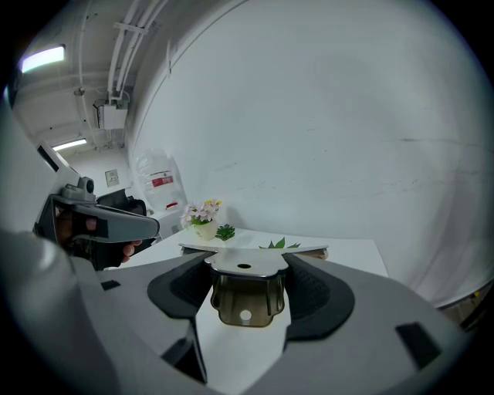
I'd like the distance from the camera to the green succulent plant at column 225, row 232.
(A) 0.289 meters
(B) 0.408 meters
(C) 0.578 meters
B
